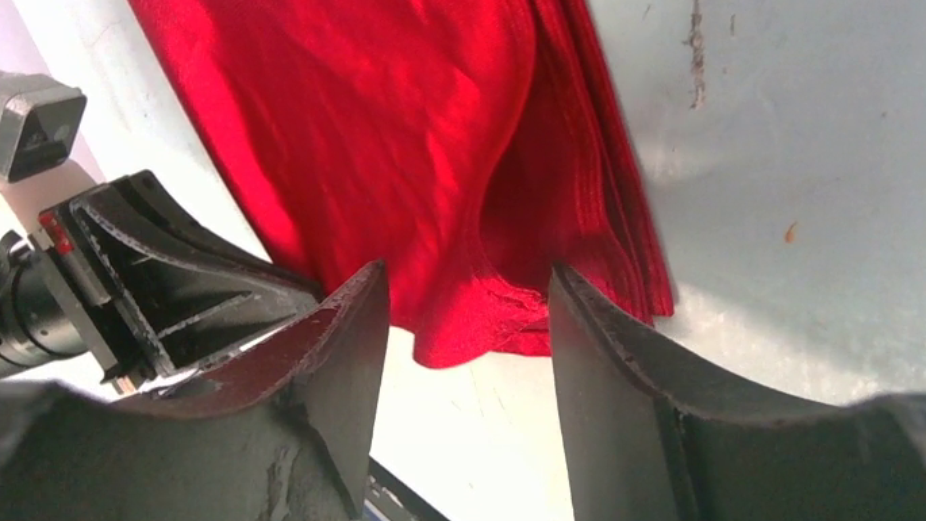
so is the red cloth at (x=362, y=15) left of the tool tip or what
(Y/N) Y
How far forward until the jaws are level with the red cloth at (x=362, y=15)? about 0.07 metres
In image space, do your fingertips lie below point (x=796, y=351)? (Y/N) N
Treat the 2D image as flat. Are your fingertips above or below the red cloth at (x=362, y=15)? below
